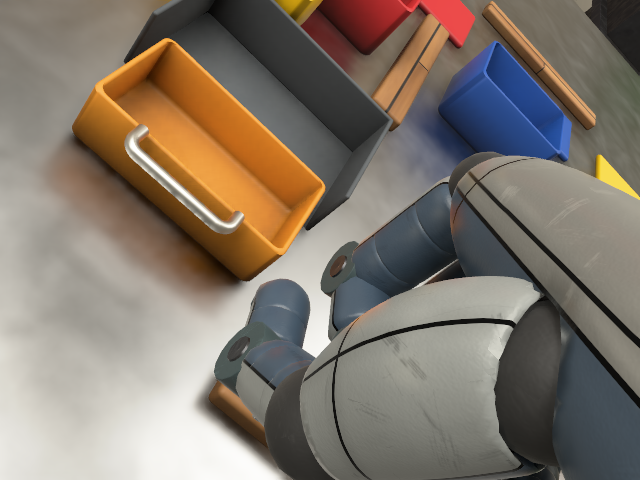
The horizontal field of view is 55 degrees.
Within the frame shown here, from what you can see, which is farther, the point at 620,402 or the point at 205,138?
the point at 205,138

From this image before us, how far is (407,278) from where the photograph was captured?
146mm

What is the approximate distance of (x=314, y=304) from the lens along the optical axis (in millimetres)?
339

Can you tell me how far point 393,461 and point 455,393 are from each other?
17mm

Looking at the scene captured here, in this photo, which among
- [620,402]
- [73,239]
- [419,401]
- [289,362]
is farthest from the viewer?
[73,239]

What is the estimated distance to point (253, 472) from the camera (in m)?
0.269

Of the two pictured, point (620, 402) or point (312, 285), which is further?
point (312, 285)

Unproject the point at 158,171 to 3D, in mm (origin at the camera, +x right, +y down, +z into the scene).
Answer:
(-68, -29, 260)

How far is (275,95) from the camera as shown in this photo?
0.408m

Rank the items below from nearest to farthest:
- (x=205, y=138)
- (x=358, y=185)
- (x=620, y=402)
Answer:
(x=620, y=402)
(x=205, y=138)
(x=358, y=185)

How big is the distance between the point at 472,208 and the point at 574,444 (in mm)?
51

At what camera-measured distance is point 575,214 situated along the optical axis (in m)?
0.090

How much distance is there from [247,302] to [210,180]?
6.9 centimetres

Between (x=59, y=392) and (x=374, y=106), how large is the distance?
0.261 meters

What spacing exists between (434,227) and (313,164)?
0.879 ft

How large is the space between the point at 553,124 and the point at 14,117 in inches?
18.53

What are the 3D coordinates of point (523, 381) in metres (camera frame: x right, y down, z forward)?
(0.026, 0.018, 0.078)

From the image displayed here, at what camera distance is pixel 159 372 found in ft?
0.866

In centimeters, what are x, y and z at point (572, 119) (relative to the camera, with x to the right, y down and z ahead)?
(31.2, -14.9, 75.9)

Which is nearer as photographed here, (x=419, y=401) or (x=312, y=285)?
(x=419, y=401)

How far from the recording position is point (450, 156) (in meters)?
0.518

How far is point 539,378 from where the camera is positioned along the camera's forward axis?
3.02 inches

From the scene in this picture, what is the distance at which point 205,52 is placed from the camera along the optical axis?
0.384 meters
